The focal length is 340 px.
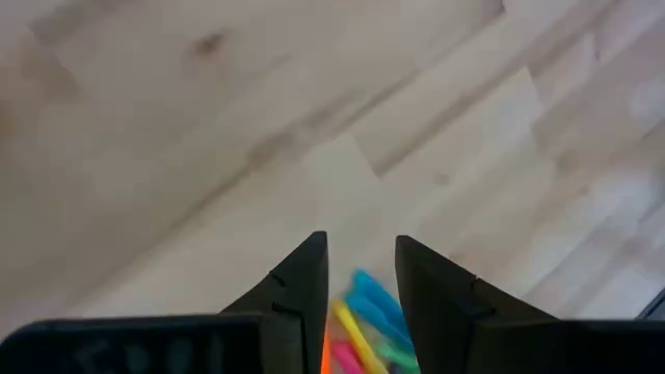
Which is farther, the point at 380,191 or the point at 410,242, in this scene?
the point at 380,191

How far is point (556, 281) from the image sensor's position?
12.40 inches

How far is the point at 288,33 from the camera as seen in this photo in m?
0.20

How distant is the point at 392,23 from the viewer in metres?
0.22

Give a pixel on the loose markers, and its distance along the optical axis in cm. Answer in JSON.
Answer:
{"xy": [356, 329], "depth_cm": 24.4}

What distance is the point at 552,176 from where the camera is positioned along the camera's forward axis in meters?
0.29

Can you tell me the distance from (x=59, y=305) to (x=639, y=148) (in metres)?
0.48

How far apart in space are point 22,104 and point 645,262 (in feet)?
1.76

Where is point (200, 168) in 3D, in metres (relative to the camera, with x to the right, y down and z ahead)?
(-0.080, -0.013, 0.198)

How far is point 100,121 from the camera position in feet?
0.58

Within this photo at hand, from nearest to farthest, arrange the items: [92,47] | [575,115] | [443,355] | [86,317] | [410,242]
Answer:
[443,355] < [410,242] < [92,47] < [86,317] < [575,115]

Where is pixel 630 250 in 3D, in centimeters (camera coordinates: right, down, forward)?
(30.5, 6.3, 34.4)

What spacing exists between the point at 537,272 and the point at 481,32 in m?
0.21

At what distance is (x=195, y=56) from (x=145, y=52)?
0.03 m

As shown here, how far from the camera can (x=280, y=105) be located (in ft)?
0.68

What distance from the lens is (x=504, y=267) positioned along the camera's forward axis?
0.29 m

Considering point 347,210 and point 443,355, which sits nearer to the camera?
point 443,355

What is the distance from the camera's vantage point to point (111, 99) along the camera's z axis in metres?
0.18
